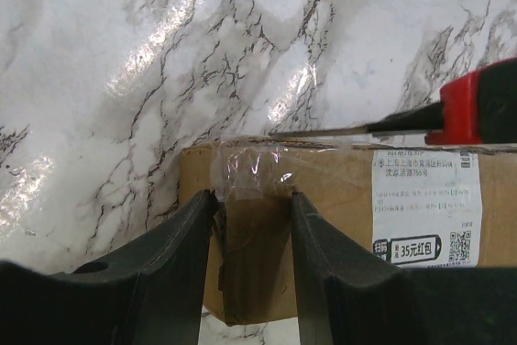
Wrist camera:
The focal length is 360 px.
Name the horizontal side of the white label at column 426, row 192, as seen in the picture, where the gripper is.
left
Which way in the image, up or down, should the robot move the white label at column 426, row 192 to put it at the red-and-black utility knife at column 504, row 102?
up
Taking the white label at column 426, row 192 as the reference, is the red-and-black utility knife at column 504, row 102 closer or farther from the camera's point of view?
closer
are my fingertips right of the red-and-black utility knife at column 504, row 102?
No.
